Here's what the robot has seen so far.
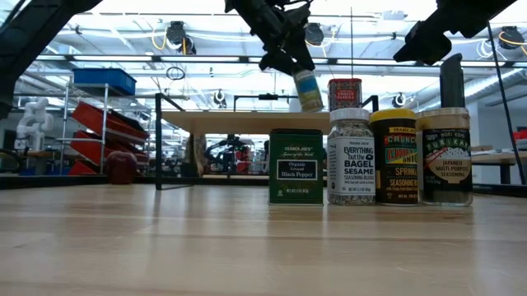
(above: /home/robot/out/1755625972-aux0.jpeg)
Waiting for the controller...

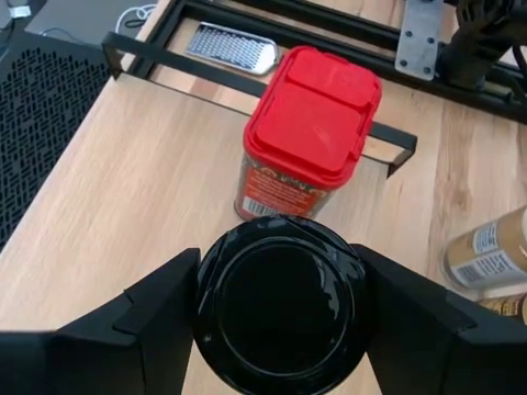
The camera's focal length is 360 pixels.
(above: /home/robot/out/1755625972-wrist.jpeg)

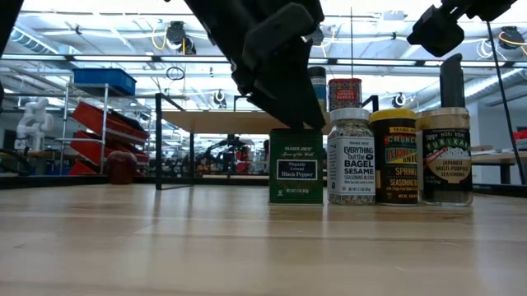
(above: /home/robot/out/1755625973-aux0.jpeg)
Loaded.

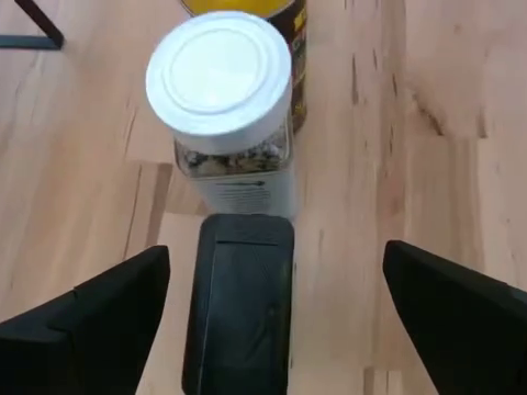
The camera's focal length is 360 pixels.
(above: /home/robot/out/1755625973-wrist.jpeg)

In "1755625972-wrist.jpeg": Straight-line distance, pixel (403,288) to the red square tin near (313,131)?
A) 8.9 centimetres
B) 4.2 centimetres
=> A
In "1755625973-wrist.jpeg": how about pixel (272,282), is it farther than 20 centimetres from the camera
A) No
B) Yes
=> A
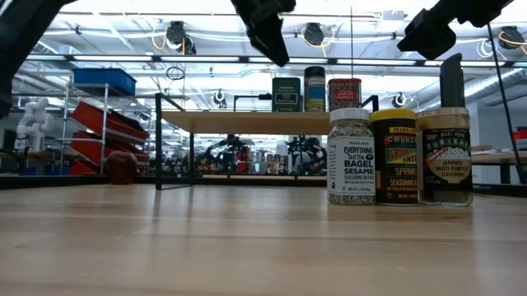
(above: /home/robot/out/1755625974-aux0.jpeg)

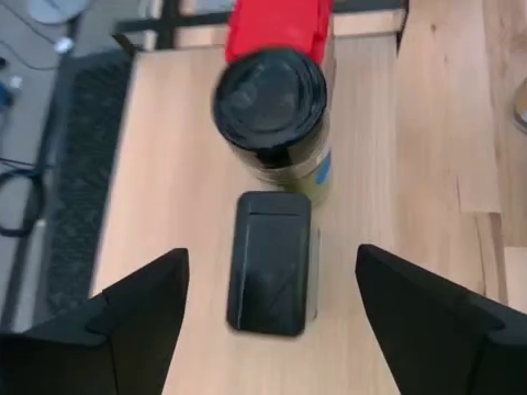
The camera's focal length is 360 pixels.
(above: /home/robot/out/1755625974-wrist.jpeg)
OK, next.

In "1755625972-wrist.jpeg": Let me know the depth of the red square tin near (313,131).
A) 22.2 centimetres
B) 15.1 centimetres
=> B
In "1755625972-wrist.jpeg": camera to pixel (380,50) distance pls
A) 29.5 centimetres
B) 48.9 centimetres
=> B
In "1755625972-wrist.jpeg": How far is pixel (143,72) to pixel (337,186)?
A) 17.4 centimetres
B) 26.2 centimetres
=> A
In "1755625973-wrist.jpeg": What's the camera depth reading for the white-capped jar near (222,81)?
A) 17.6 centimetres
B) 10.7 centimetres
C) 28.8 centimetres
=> B
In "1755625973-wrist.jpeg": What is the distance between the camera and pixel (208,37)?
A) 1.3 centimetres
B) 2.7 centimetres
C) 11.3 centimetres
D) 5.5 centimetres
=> C
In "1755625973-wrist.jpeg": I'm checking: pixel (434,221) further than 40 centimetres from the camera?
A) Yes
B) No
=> B
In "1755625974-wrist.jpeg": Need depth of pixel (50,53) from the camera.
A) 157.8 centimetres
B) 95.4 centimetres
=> A
